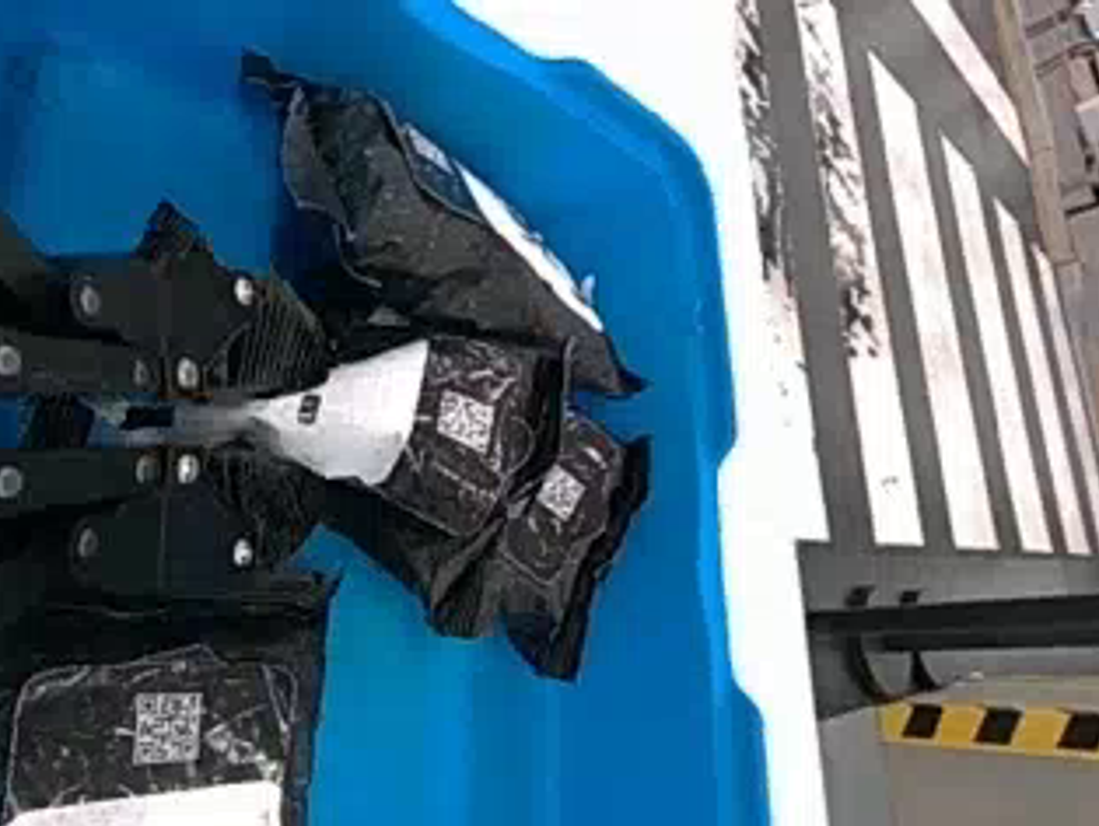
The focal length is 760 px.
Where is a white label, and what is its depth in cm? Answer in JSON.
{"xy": [169, 712], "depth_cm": 15.6}
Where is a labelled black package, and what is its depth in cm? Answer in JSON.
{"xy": [446, 260], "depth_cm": 20.9}
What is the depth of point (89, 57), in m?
0.21
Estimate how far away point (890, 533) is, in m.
2.43
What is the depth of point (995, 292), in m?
4.16
